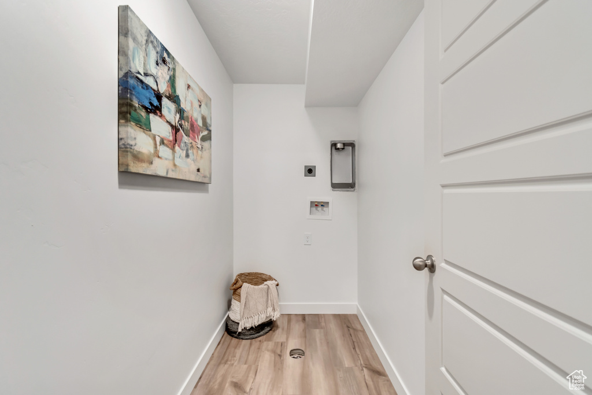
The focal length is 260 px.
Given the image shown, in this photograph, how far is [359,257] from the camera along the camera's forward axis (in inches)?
100

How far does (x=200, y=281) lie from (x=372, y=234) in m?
1.34

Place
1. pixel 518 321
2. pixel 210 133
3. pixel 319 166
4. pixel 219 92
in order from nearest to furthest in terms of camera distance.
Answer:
1. pixel 518 321
2. pixel 210 133
3. pixel 219 92
4. pixel 319 166

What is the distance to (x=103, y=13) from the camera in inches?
32.9

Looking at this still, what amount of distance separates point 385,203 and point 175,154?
4.46 ft

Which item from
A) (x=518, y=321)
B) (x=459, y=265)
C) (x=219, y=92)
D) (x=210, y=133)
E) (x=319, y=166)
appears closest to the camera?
(x=518, y=321)

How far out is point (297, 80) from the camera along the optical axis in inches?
98.0

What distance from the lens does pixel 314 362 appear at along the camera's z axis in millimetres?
1835

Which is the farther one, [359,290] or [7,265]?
[359,290]

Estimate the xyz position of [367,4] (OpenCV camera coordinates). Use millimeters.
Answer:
(346, -924, 1248)

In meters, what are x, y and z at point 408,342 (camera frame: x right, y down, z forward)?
(0.62, 0.80, 1.43)

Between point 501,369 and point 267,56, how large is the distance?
2.26 meters

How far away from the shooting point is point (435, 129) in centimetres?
81

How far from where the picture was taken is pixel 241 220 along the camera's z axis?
2582 mm

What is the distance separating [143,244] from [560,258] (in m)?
1.24

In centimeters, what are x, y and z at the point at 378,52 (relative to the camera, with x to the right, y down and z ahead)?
(53, -92, 166)

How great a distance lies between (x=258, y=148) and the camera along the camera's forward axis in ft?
8.48

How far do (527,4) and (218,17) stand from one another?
66.3 inches

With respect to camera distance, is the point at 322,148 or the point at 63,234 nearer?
the point at 63,234

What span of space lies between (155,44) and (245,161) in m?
1.51

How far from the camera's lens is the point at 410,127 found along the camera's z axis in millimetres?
1416

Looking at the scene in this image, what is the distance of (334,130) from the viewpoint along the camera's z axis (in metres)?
2.60

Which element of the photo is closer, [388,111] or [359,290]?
[388,111]
